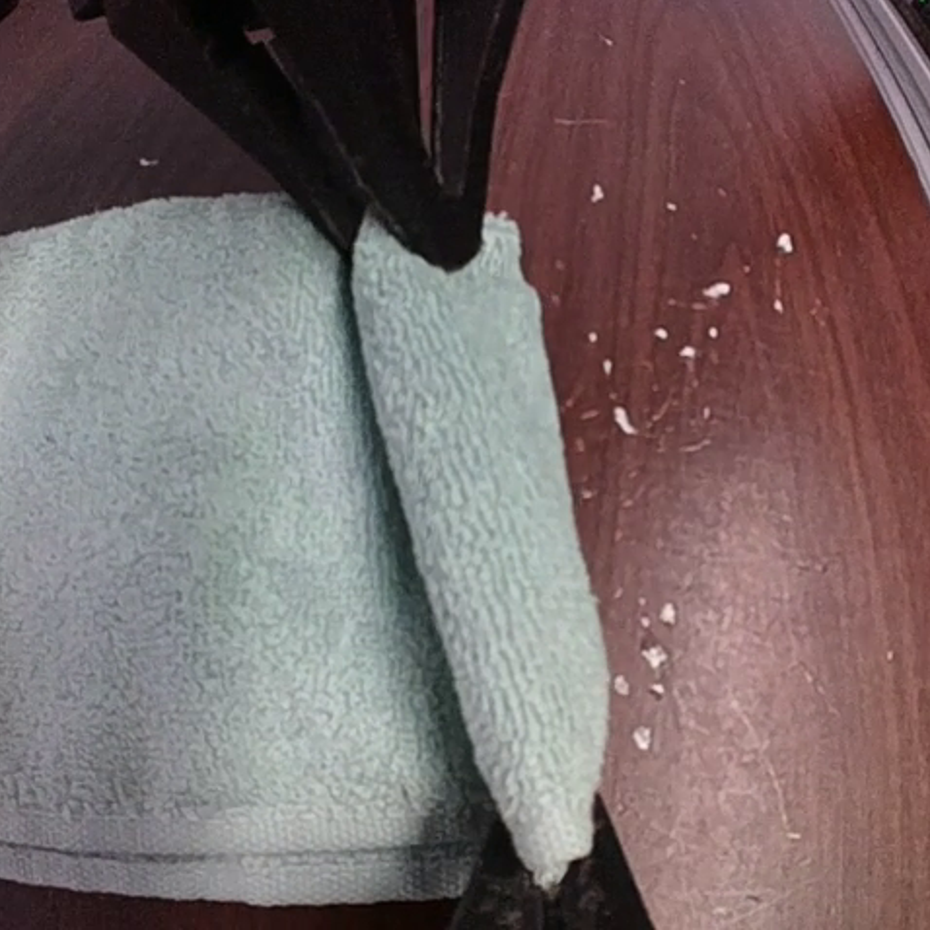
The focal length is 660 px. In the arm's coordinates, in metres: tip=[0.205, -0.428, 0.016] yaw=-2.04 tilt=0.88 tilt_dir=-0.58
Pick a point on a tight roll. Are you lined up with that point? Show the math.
Tight roll: at (491, 580)
Spot straight below the gripper: (547, 818)
Error right in the picture: about -0.012 m
Error up in the picture: about 0.032 m
Picture right, in the arm's axes = (cos(yaw), sin(yaw)) = (cos(-2.04), sin(-2.04)) = (-0.452, -0.892)
Picture up, in the arm's axes = (-sin(yaw), cos(yaw)) = (0.892, -0.452)
Move = error right * picture right + error up * picture up = -0.012 * (-0.452, -0.892) + 0.032 * (0.892, -0.452) = (0.034, -0.004) m
New position = tip + move = (0.205, -0.428) + (0.034, -0.004) = (0.239, -0.432) m
Length of the move = sqrt(0.034^2 + (-0.004)^2) = 0.034 m
Lined up (within 0.02 m)? 0.034 >= 0.02, so no
